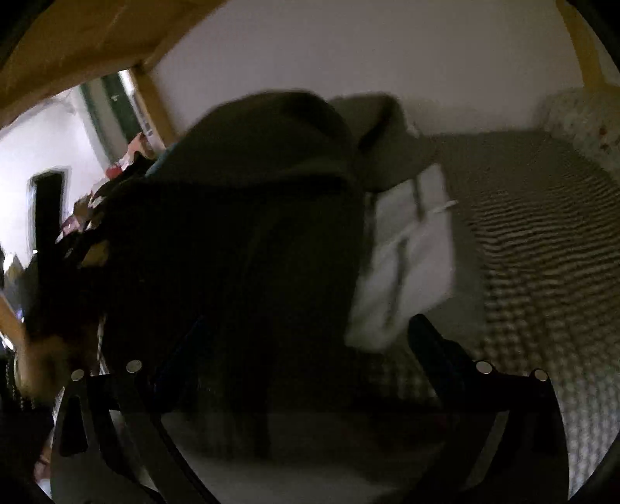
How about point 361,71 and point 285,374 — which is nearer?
point 285,374

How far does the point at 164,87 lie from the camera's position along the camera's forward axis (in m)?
0.799

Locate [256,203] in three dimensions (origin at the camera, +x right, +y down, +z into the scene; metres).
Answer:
(-0.042, -0.039, 0.189)

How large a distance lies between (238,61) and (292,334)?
95.1 centimetres

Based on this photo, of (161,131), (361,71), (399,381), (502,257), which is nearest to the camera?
(399,381)

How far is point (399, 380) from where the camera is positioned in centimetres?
15.4

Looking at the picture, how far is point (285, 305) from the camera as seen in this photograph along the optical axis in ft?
0.570

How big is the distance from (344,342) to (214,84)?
1.031 meters

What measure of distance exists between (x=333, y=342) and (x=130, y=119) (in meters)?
1.952

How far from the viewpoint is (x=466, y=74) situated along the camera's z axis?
456mm

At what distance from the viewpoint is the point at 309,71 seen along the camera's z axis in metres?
0.635

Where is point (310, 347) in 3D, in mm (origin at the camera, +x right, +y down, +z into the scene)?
(2, 72, 170)

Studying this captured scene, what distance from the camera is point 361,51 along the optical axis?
536mm

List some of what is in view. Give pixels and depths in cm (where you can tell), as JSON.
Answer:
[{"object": "white folded cloth", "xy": [407, 255], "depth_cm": 19.3}, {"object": "checked bed cover", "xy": [542, 239]}]

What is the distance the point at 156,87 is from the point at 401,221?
4.271 feet

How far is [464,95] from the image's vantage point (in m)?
0.508

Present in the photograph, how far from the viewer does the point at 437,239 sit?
0.190 meters

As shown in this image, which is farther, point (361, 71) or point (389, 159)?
point (361, 71)
